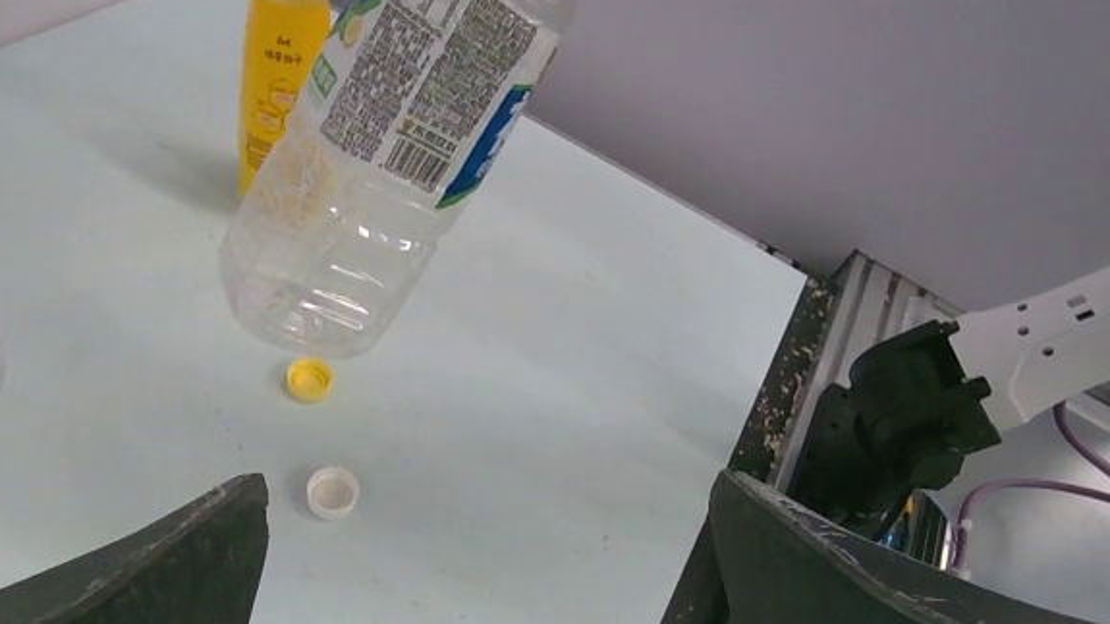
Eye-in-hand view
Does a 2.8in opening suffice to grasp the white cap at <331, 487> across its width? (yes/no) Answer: Yes
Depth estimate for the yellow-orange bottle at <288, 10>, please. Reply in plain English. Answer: Maybe 18.8in.
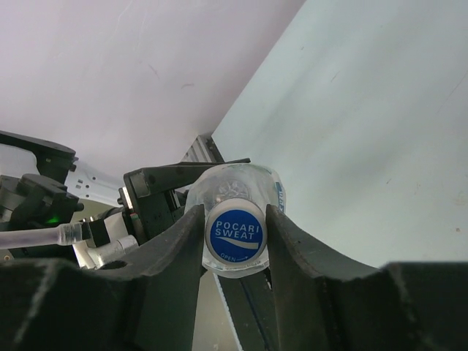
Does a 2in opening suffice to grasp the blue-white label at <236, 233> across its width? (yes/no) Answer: Yes
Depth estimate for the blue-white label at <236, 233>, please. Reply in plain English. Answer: Maybe 5.0in.
